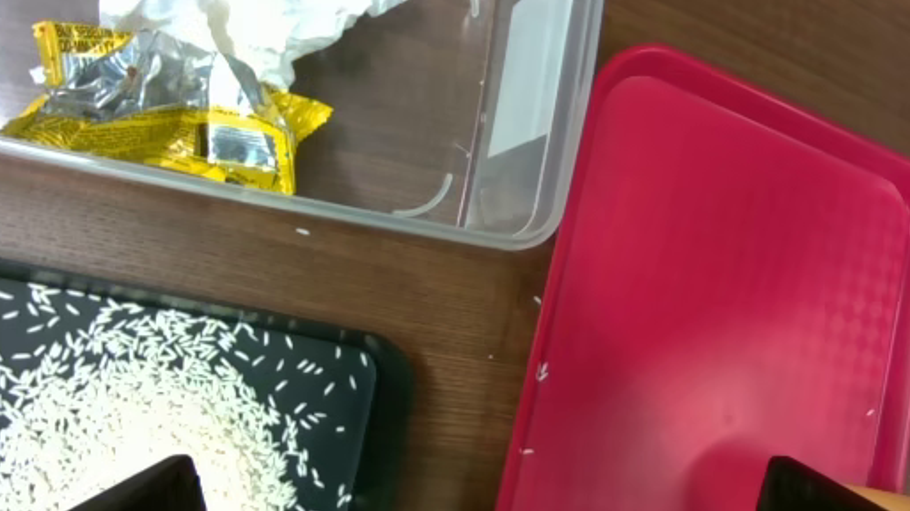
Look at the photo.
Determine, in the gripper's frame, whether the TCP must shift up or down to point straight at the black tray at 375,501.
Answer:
The gripper should go down.
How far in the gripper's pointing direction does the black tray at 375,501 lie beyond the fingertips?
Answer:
0.140 meters or so.
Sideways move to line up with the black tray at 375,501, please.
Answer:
About 0.055 meters to the left.
